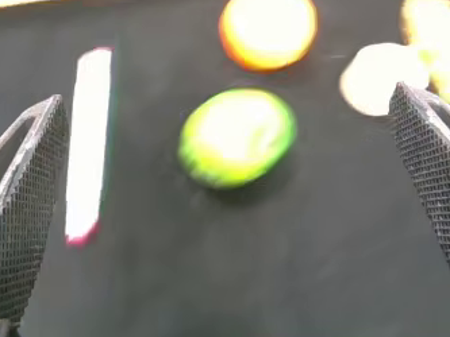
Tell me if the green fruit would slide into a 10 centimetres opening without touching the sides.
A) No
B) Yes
B)
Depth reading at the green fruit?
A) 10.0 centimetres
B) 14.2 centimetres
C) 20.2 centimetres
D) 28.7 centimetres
D)
